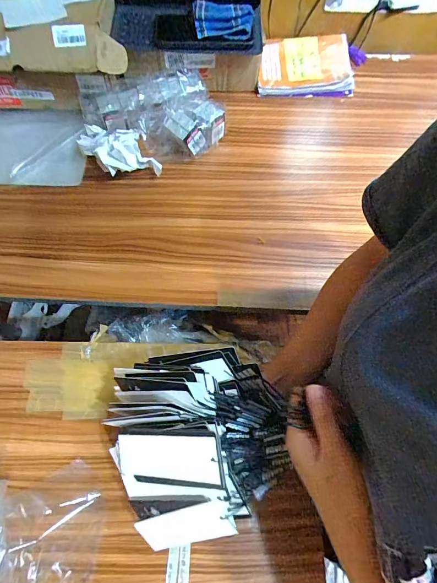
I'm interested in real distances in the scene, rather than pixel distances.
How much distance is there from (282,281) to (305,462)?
317mm

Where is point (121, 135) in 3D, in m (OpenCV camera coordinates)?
(-0.170, -0.273, 0.573)

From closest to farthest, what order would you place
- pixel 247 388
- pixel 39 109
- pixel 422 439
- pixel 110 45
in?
pixel 422 439 < pixel 247 388 < pixel 110 45 < pixel 39 109

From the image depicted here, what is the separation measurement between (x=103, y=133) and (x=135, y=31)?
0.191 m

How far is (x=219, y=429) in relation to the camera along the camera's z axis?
1.060ft

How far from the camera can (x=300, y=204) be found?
0.595 metres

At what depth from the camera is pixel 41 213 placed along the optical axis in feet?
1.889

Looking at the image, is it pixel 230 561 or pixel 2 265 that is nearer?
pixel 230 561

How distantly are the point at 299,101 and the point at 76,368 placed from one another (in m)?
0.670

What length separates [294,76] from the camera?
689 mm

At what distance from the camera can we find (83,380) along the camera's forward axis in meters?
0.472

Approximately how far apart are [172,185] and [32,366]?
38.2cm

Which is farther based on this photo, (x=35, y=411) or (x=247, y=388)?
(x=35, y=411)

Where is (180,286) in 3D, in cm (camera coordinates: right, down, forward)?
(-6.2, -0.8, 53.2)

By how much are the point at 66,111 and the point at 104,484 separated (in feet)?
2.198

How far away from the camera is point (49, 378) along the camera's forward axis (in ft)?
1.549

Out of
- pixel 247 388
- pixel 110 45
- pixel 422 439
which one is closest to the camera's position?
pixel 422 439

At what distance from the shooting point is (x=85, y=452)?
0.438 metres

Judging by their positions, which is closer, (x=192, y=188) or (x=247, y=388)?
(x=247, y=388)

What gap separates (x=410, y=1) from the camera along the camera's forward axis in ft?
2.259

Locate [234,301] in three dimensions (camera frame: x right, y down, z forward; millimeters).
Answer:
(25, 15, 522)

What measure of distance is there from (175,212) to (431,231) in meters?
0.444

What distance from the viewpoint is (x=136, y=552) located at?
1.313ft
